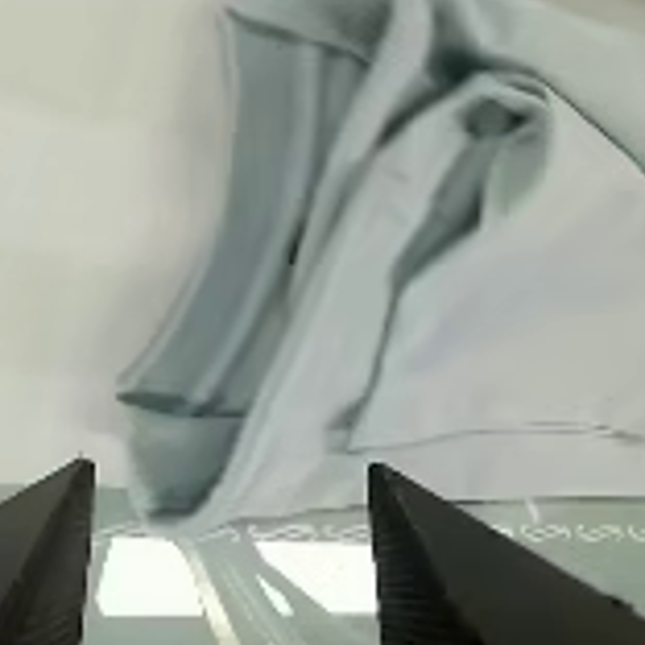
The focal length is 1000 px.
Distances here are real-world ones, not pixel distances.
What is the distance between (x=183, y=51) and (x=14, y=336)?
9.6 cm

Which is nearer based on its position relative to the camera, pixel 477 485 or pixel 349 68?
pixel 349 68

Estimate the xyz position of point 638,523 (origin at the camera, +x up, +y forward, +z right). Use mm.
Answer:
(-95, 477, 148)

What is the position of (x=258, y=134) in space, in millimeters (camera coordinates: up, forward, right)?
(56, 296, -19)

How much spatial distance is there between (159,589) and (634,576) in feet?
0.835

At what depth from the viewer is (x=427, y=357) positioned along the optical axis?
36.9 centimetres

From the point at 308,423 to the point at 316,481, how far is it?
0.027 metres

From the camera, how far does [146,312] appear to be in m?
0.305

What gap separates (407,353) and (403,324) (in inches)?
0.50

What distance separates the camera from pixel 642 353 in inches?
16.74

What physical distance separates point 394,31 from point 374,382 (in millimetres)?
124

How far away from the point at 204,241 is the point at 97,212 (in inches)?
1.41

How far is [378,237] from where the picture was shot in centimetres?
33.4

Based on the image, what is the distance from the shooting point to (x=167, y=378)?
31.8 cm

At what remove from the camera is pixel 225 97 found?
28.6 cm

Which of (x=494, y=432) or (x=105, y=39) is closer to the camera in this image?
(x=105, y=39)

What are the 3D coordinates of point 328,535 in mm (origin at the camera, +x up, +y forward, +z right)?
(-82, 383, 2)

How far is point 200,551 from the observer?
35.5 centimetres

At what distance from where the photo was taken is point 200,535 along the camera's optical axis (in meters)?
0.353

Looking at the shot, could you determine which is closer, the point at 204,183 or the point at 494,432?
the point at 204,183

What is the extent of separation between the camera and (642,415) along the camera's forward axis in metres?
0.444
